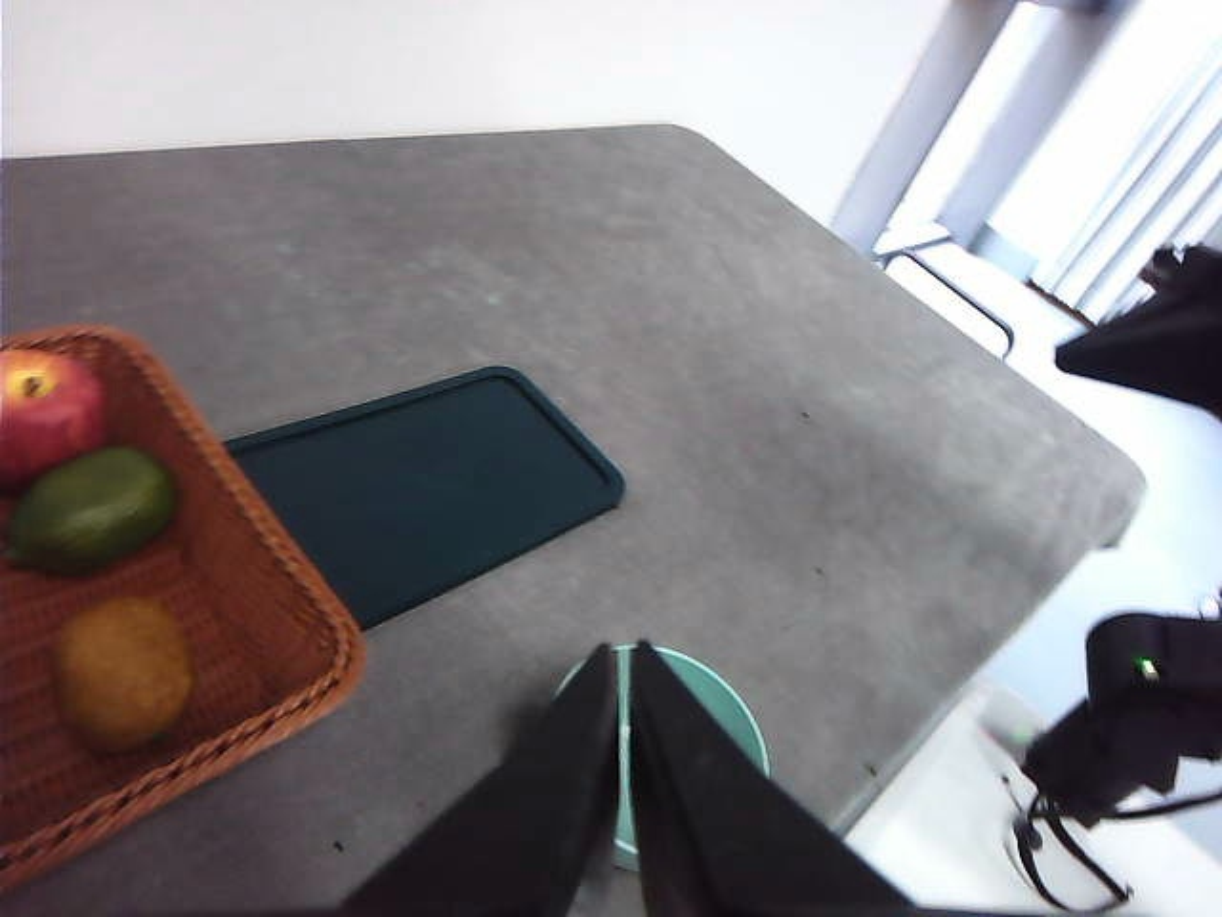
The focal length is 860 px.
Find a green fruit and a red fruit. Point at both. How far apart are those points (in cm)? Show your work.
Green fruit: pixel (96, 507), depth ~ 43.6 cm
Red fruit: pixel (52, 421), depth ~ 44.7 cm
Difference across the image ~ 5.2 cm
Depth difference = 44.7 - 43.6 = 1.1 cm
Distance = sqrt(difference across the image**2 + depth difference**2) = sqrt(5.2**2 + 1.1**2) = 5.3 cm
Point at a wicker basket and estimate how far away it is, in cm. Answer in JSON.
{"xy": [277, 650], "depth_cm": 44.4}
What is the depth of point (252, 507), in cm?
46.0
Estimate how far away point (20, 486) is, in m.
0.455
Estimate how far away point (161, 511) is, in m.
0.461
